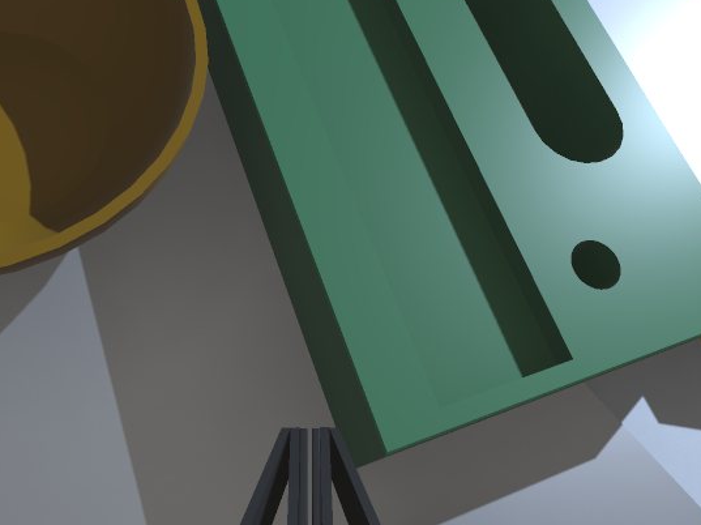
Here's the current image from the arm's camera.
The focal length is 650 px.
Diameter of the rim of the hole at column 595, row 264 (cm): 1.3
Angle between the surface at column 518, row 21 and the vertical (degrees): 0
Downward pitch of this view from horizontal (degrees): 64
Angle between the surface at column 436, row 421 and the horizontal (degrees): 0
